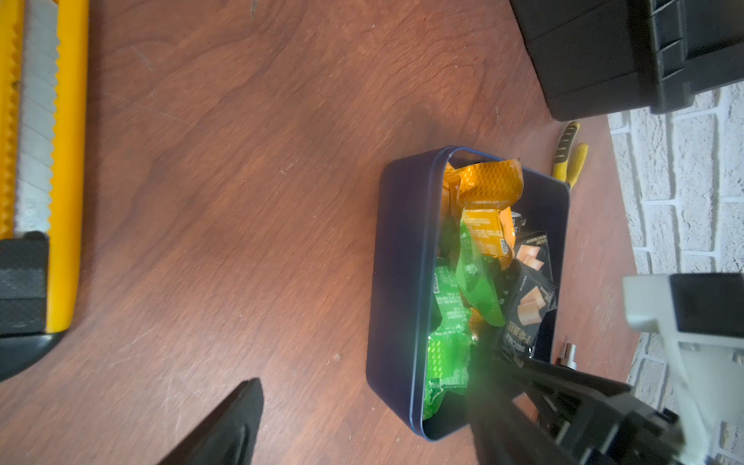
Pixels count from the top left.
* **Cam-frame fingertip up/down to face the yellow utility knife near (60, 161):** Up
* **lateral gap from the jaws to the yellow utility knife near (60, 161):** 0.123 metres left
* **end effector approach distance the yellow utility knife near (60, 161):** 0.043 metres
